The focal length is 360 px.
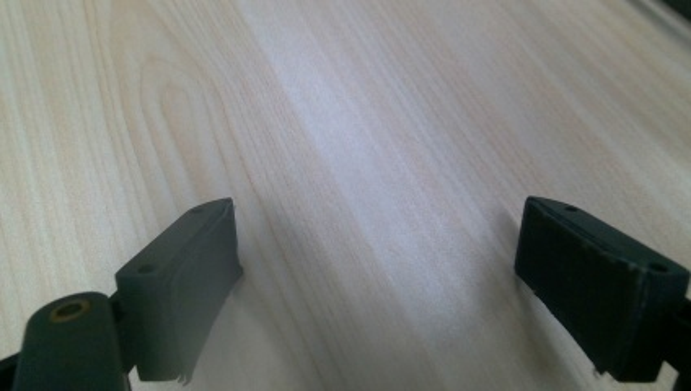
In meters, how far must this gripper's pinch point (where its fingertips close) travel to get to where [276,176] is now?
0.033

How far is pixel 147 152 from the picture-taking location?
0.376 feet

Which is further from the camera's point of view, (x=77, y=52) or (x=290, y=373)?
(x=77, y=52)

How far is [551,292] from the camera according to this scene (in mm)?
77

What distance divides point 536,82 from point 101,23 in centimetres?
15.7

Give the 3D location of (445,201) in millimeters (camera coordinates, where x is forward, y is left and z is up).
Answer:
(109, -31, -2)

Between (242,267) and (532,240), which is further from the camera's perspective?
(242,267)

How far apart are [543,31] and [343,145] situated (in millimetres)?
83

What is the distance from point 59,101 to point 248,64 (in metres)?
0.065

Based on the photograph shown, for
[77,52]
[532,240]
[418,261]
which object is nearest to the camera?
[532,240]

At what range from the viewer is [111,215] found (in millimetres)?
109

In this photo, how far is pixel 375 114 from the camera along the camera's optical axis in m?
0.117

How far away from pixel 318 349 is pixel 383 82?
87 millimetres

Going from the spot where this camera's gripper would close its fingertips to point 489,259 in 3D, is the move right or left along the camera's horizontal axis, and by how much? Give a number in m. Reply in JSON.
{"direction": "right", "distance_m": 0.034}

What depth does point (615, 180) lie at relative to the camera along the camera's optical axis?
0.357 ft

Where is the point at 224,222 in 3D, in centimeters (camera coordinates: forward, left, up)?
(8.4, 2.9, -0.6)

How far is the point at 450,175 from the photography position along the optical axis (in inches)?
4.37

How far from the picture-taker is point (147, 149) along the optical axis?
11.5cm

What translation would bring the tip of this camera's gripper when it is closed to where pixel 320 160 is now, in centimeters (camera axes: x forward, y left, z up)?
(0.1, 1.7, 1.8)

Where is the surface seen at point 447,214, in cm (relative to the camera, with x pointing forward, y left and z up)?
(10.8, -3.1, -0.6)

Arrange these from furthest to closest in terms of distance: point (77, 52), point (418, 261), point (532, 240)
point (77, 52) → point (418, 261) → point (532, 240)

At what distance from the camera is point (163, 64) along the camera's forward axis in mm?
124

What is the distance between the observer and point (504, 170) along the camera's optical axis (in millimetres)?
111

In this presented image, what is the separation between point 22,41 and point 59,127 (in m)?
0.041

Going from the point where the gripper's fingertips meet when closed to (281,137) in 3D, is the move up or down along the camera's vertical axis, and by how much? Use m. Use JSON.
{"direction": "up", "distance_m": 0.025}

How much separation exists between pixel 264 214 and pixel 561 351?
92 millimetres

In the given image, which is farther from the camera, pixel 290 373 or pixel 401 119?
pixel 401 119
